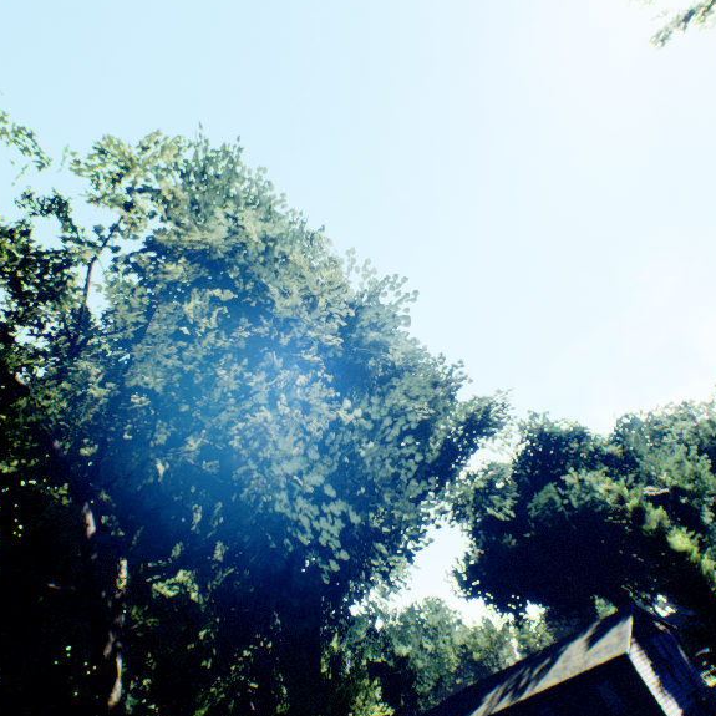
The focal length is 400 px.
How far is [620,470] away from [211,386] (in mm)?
58283

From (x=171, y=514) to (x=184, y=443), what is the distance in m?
2.57

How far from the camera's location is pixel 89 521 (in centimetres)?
985

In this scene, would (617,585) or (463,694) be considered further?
(617,585)

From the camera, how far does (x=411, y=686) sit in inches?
2344

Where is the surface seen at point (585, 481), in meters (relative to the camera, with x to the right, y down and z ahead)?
(24.75, 13.36, 44.30)

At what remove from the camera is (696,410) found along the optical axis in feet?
262

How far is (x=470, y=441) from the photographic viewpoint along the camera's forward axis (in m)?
35.5

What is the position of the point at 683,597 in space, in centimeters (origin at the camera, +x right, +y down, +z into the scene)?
(2570, 1888, 3268)

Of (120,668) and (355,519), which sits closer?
(120,668)

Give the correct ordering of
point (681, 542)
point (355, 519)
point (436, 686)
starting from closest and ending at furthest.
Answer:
point (355, 519)
point (681, 542)
point (436, 686)

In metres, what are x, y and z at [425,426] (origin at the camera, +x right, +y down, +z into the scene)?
(5.62, 5.71, 33.72)

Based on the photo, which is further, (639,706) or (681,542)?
(681,542)

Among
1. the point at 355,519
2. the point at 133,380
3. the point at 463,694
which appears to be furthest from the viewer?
the point at 463,694

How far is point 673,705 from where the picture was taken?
2626 cm

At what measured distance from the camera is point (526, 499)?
4805 centimetres

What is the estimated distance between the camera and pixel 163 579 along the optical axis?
1591cm

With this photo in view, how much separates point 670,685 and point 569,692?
6.40 meters

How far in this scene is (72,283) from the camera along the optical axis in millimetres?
10221

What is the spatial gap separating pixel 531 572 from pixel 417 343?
27.0 m

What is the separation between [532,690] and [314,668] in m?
18.4

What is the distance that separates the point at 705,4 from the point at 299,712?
3594cm

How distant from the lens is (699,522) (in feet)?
151
